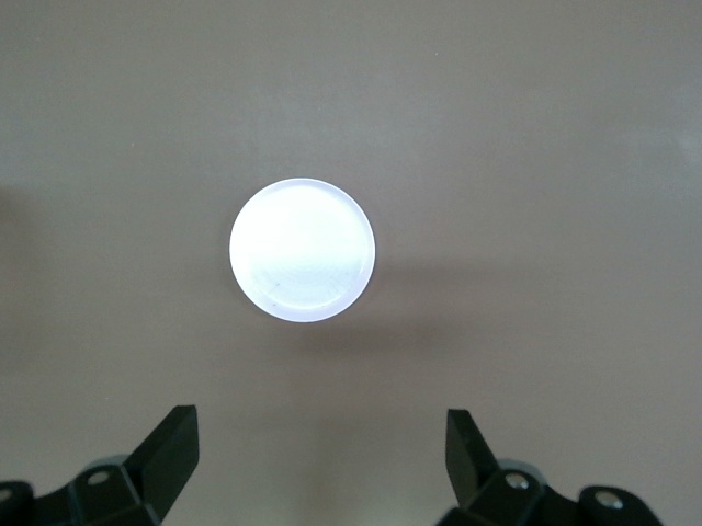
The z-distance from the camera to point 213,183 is 0.545 metres.
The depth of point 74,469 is 0.599 metres.
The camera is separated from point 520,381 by 0.585 metres.
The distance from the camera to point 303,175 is 0.544 metres.
